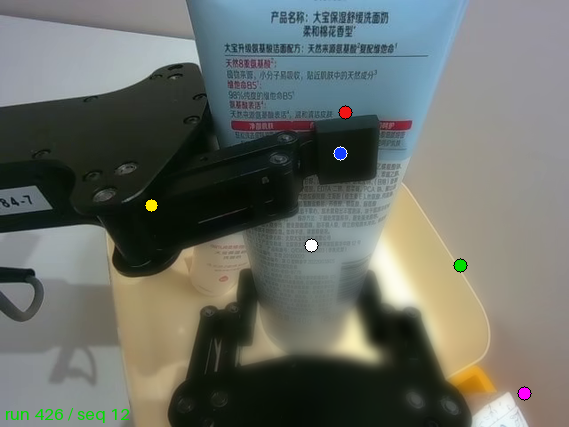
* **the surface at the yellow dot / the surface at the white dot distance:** 6.4 cm
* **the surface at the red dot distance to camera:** 9.3 cm
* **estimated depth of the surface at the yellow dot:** 8.2 cm
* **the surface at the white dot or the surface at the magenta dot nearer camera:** The surface at the white dot
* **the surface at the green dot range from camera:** 39.1 cm
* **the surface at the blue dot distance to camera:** 9.3 cm
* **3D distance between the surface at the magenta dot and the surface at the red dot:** 39.0 cm
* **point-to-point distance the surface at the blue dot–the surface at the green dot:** 35.7 cm
